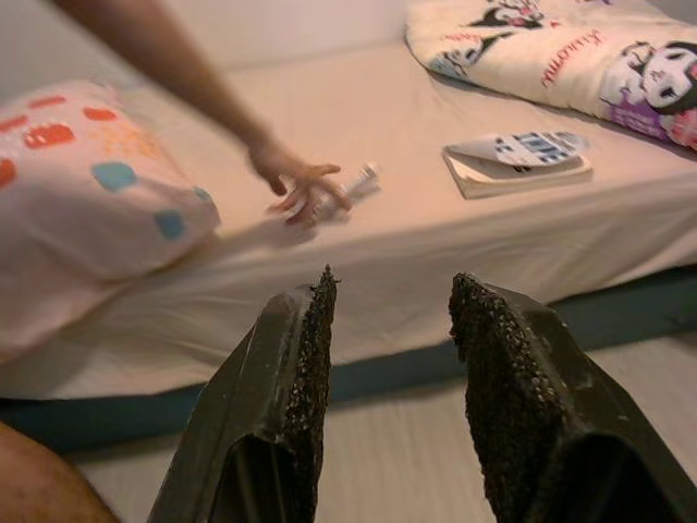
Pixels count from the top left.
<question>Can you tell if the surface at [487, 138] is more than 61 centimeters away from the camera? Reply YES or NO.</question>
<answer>YES</answer>
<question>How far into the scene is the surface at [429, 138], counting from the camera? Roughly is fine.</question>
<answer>~87 centimeters</answer>
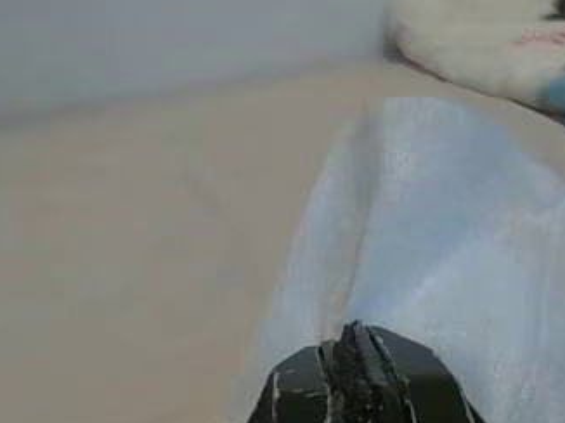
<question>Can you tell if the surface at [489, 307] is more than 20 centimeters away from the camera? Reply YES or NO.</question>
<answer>NO</answer>
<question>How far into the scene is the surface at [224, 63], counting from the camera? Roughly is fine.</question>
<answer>~96 centimeters</answer>
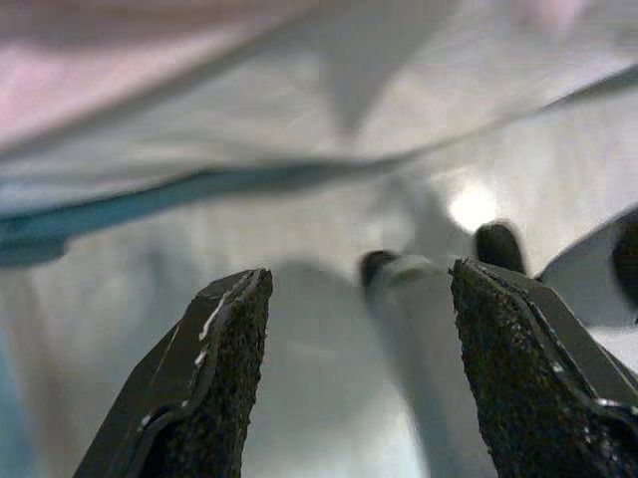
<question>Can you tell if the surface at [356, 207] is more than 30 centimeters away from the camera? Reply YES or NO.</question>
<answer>YES</answer>
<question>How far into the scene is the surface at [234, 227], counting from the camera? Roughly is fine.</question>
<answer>~64 centimeters</answer>
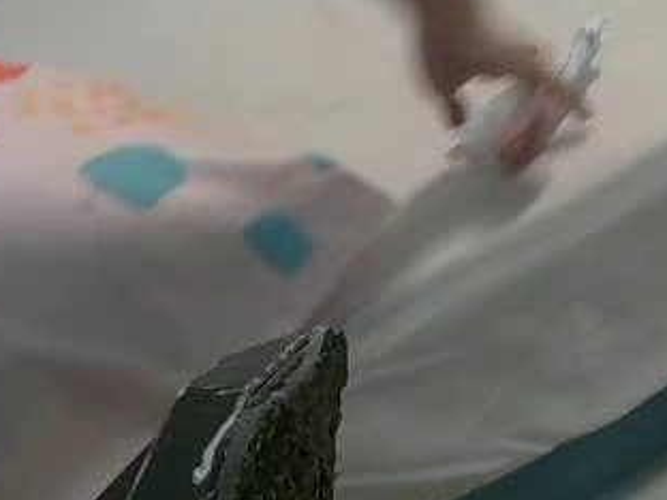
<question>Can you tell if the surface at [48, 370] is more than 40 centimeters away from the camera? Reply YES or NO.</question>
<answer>YES</answer>
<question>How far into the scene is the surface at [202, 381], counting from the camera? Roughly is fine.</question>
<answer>~9 centimeters</answer>
